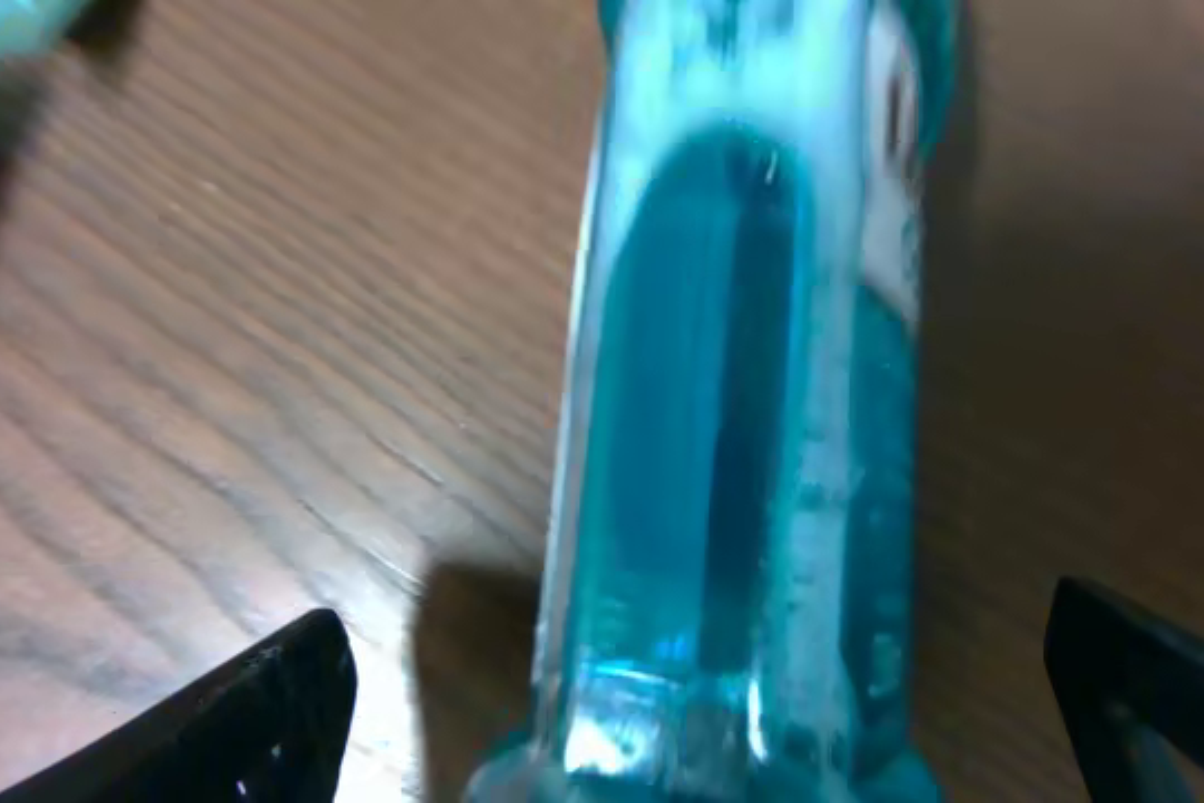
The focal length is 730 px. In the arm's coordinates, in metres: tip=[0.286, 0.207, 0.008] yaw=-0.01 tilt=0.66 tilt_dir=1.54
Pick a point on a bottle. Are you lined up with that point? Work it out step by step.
Bottle: pixel (788, 300)
Spot straight below the gripper: (678, 664)
Error right in the image ≈ 0.011 m
Error up in the image ≈ 0.037 m
Image right, in the arm's axes = (cos(yaw), sin(yaw)) = (cos(-0.01), sin(-0.01)) = (1.000, -0.010)
Image up, in the arm's axes = (-sin(yaw), cos(yaw)) = (0.010, 1.000)
Move = error right · image right + error up · image up = 0.011 · (1.000, -0.010) + 0.037 · (0.010, 1.000) = (0.011, 0.037) m
Goal = tip + move = (0.286, 0.207) + (0.011, 0.037) = (0.297, 0.244) m
Distance to move = √(0.011² + 0.037²) = 0.039 m
Lined up (within 0.02 m)? 0.039 ≥ 0.02, so no
